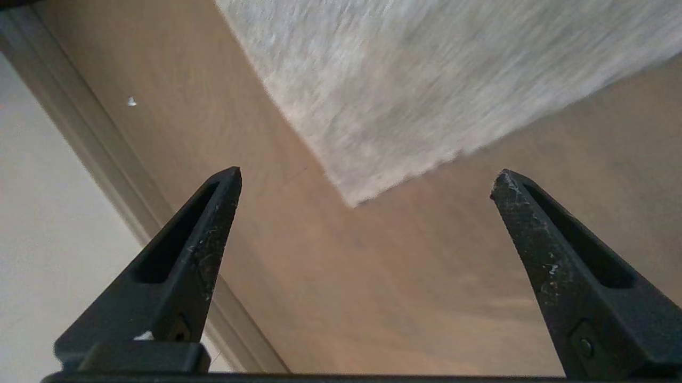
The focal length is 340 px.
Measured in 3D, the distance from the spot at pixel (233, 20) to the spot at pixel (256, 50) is 3.4 cm.
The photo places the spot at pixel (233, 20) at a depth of 30.2 cm.
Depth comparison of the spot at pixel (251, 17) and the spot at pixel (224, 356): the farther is the spot at pixel (224, 356).
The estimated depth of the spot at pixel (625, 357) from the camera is 6.3 cm.
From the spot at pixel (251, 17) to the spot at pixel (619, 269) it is 30.1 cm.
